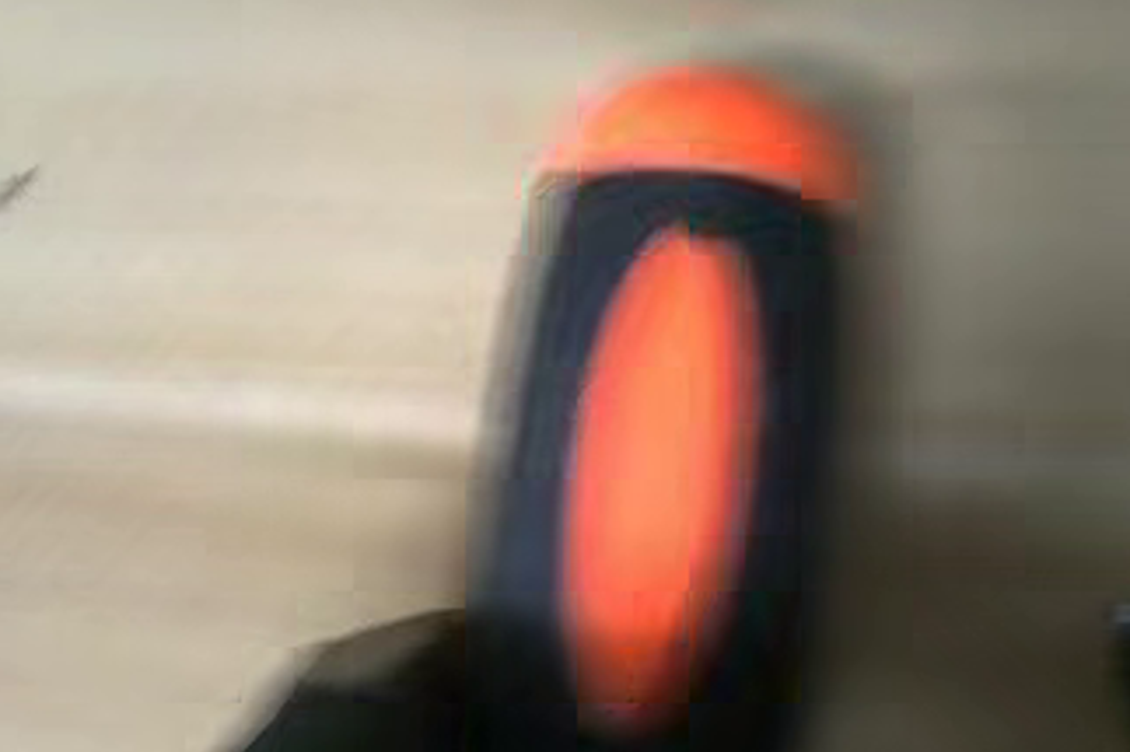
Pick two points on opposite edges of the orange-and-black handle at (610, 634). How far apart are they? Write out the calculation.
True span ≈ 2.5 cm
Edge pixels: (470, 617), (807, 658)
Apparent span = √((807 - 470)² + (658 - 617)²) = 339 px
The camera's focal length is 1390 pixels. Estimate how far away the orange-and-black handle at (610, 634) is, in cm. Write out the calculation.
Depth = focal length × true span / apparent span = 1390 × 2.5 / 339 = 10.3 cm
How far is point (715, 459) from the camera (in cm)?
9.7
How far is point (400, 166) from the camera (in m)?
0.126
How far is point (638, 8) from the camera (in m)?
0.128
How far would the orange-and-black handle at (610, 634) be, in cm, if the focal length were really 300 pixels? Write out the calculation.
Depth = focal length × true span / apparent span = 300 × 2.5 / 339 = 2.2 cm
